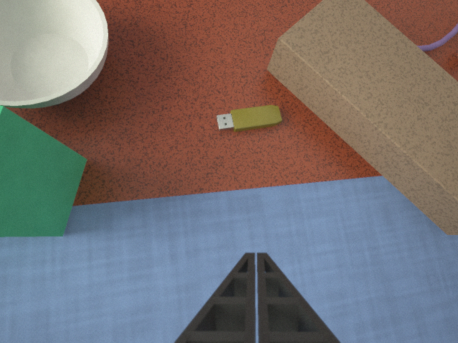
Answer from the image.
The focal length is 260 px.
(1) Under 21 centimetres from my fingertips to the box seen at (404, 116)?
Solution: yes
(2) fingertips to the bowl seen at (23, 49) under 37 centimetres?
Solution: yes
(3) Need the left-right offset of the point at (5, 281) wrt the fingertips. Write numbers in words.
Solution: left sixteen centimetres
